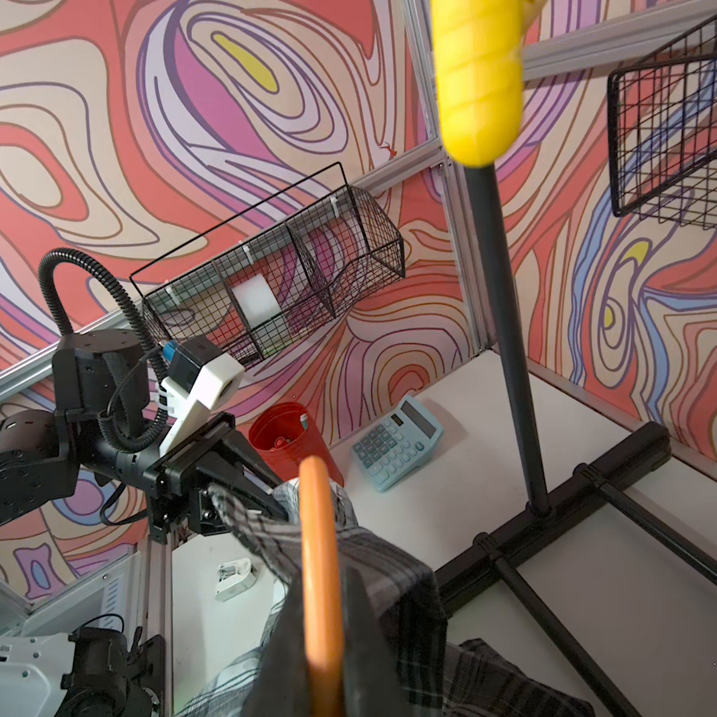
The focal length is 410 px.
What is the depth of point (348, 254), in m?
0.70
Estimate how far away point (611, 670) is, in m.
0.39
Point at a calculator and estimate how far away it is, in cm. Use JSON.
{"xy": [393, 447], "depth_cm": 69.6}
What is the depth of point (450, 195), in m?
0.73
